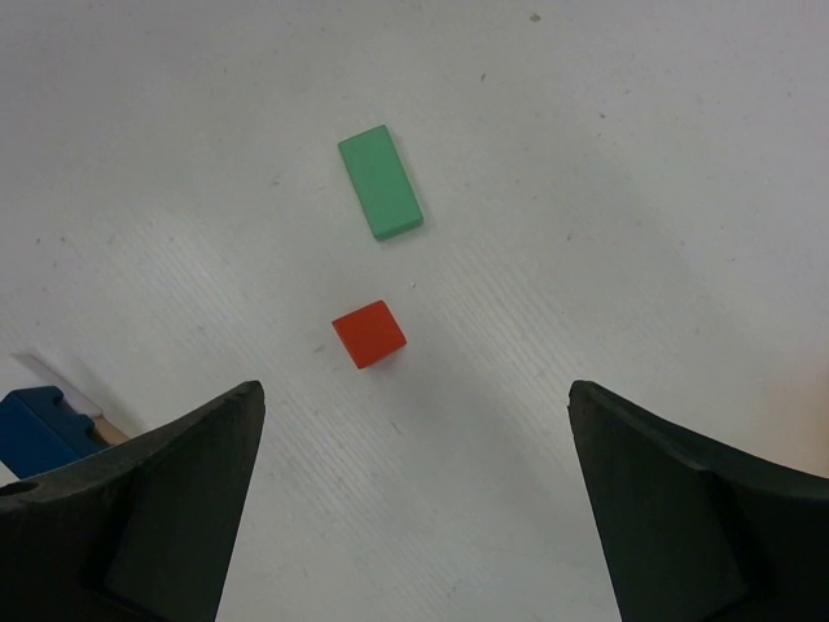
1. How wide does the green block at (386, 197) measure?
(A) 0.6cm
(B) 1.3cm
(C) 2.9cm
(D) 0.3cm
(C) 2.9cm
